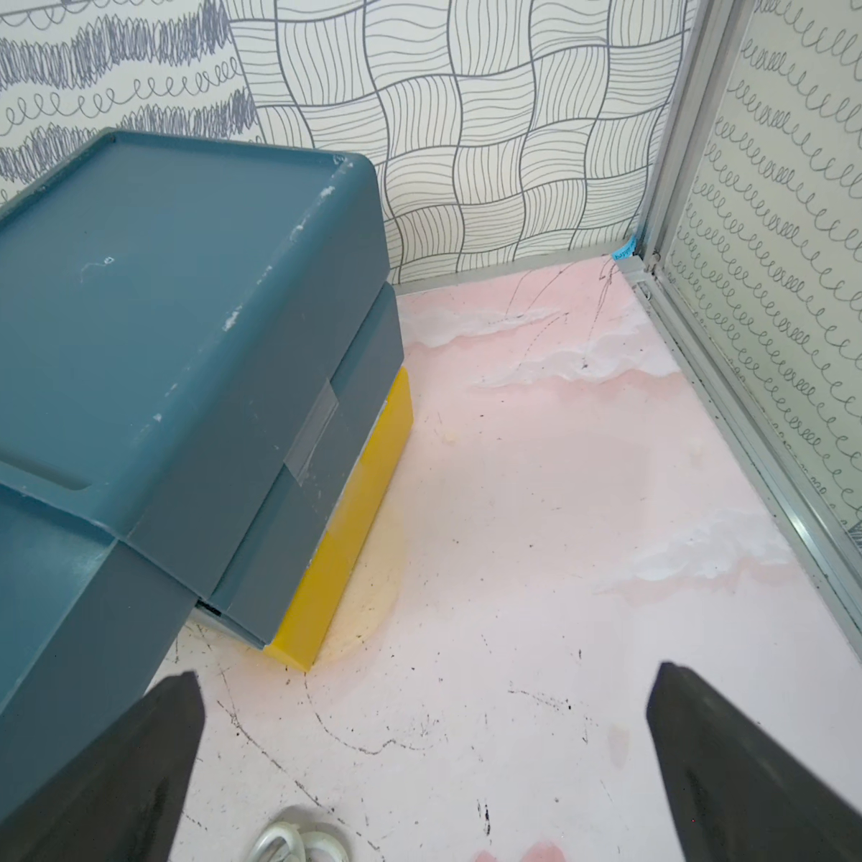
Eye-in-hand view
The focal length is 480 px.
required fingertip move to reach the chest @ (x=109, y=298):
Left: 0.135 m, then up: 0.039 m, then forward: 0.144 m
